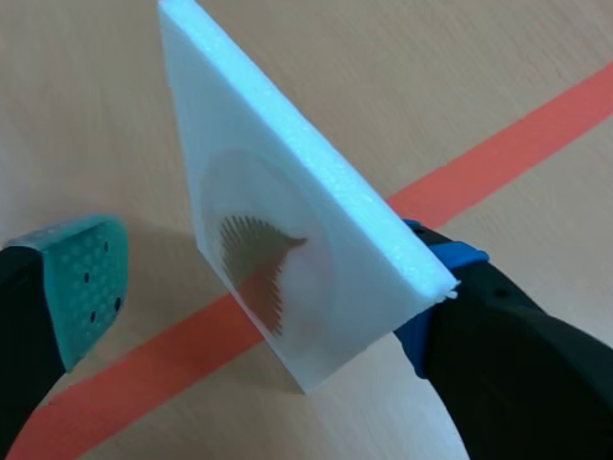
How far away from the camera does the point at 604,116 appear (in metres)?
0.224

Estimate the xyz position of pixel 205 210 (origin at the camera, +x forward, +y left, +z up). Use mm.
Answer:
(129, 27, 5)

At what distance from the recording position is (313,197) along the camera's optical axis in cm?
7.5

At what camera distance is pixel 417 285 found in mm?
67

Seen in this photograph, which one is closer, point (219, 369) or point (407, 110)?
point (219, 369)

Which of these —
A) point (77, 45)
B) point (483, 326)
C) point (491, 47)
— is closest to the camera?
point (483, 326)

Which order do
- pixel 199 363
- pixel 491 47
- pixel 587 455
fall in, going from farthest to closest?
pixel 491 47
pixel 199 363
pixel 587 455

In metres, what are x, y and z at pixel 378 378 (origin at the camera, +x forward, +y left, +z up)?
(0.170, -0.025, -0.052)

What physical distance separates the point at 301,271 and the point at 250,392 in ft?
0.269

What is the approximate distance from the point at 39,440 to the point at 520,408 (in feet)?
0.469

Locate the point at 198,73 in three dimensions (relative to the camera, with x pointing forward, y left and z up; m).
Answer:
(0.081, 0.018, 0.026)

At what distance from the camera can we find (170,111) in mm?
198

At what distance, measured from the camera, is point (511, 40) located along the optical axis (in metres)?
0.234

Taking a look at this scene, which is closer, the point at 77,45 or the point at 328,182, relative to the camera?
the point at 328,182

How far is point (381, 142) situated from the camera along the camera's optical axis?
204mm

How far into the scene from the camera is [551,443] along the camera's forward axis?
77 mm

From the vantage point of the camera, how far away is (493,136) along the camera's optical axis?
212 mm

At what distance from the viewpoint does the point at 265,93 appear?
74 millimetres

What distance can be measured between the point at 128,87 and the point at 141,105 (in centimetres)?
1.0

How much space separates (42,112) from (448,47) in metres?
0.180

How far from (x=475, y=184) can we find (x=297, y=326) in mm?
115

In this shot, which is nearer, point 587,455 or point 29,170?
point 587,455

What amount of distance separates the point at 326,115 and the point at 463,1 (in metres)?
0.100
